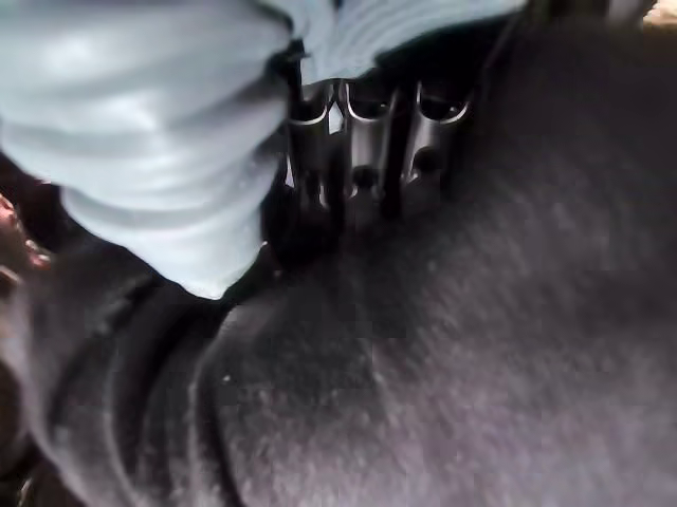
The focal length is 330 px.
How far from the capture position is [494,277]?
2.82 inches

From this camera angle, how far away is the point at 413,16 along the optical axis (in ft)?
0.224

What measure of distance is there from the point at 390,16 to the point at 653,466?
84 mm

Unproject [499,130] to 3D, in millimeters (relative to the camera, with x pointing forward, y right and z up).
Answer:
(61, 32, 26)

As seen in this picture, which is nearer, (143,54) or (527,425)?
(143,54)

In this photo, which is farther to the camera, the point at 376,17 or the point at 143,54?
the point at 376,17

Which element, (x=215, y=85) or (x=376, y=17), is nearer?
(x=215, y=85)

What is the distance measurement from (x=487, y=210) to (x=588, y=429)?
3.9 centimetres

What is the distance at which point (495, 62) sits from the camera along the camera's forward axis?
0.209 ft

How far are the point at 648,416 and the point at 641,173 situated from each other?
1.47 inches

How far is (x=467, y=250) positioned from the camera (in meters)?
0.068

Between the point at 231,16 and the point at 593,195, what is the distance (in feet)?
0.189

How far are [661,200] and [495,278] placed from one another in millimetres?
29

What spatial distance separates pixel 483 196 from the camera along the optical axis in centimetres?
6.7

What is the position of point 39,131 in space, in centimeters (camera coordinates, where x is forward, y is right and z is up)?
(5.1, -4.3, 2.1)

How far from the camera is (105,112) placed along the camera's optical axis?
53mm

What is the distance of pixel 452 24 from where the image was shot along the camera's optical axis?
0.063m

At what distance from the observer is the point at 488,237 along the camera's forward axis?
0.213 ft

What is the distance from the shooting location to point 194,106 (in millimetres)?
54

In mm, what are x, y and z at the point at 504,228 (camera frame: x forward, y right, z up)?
(63, 34, 8)
